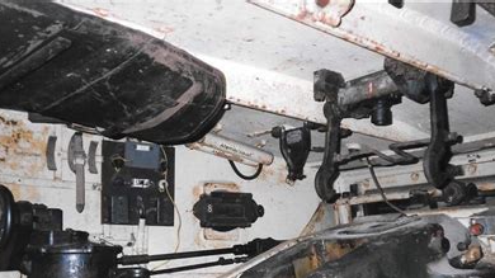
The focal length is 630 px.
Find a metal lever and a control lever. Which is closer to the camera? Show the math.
Metal lever: pixel (78, 166), depth ≈ 173.8 cm
Control lever: pixel (232, 250), depth ≈ 195.7 cm
Compare the depths: 173.8 < 195.7
Closer: metal lever
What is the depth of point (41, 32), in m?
1.15
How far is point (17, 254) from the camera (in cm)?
153.6
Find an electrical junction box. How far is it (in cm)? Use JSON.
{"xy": [137, 183], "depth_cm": 184.8}
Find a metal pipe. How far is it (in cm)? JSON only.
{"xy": [199, 265], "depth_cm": 189.8}
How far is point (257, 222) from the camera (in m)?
2.09
